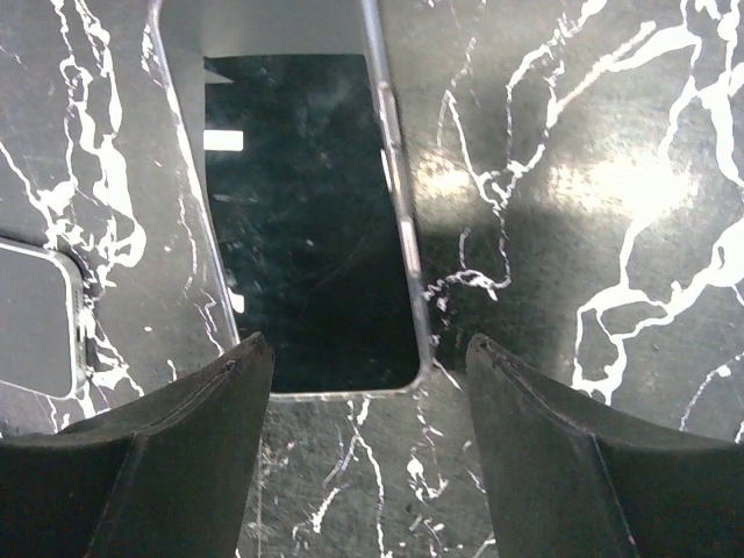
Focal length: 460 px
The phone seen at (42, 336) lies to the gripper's left.
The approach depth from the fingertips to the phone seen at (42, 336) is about 3.2 cm.
